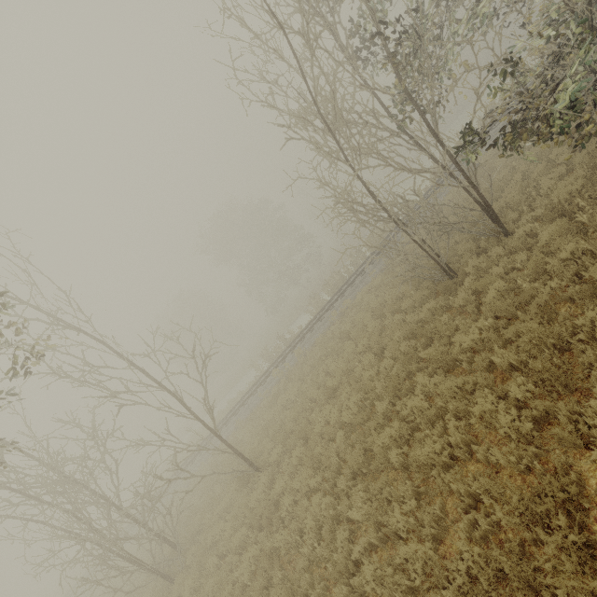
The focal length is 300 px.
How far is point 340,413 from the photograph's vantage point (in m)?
9.69

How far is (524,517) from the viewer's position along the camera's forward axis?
147 inches

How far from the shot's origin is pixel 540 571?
132 inches

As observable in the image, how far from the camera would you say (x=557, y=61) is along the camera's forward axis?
642 centimetres

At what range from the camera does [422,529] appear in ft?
16.5

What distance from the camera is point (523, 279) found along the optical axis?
7.04 meters

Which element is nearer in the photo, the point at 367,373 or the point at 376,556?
the point at 376,556

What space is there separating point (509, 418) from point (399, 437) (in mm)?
2596

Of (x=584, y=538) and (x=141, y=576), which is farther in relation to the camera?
(x=141, y=576)

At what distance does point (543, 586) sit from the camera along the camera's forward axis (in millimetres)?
3275

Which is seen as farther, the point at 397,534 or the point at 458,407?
the point at 458,407

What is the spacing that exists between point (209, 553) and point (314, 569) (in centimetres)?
548

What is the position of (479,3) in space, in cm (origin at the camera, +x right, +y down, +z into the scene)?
(425, -691, 698)

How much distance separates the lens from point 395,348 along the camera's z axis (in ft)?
30.5

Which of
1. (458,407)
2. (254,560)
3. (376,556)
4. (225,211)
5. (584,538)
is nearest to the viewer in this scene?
(584,538)

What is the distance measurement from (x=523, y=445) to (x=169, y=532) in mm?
18323

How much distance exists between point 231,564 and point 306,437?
4135mm

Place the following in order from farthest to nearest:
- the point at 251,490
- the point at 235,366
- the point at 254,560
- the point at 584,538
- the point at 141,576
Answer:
the point at 235,366
the point at 141,576
the point at 251,490
the point at 254,560
the point at 584,538

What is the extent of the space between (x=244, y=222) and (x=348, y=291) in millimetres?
25058

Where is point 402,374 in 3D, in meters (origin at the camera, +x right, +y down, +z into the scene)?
(2.91, 2.13, 8.34)

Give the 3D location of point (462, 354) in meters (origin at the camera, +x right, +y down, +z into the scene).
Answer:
(3.74, 1.29, 6.82)

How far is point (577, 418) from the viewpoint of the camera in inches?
163
